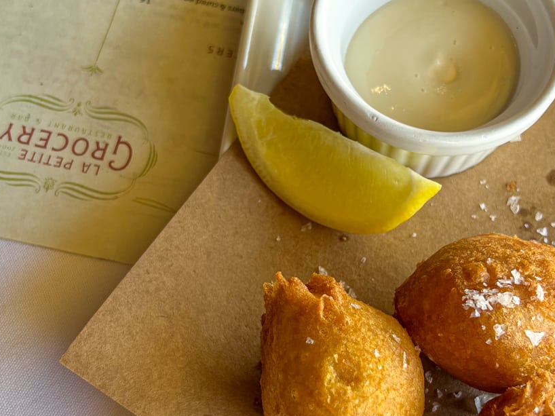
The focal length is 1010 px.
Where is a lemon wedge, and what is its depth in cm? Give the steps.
Location: (326, 169)
Endpoints: (230, 111), (412, 215)
Size in the image = √((412 - 230)² + (215 - 111)²) = 210 px
Actual size ≈ 6.4 cm
Distance from the camera = focal length · actual size / size in the image = 1010 · 6.4 / 210 = 30.8 cm
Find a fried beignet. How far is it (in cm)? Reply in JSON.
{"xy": [512, 313], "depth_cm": 27.4}
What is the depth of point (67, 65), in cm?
35.2
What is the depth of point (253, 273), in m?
0.305
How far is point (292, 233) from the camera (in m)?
0.312
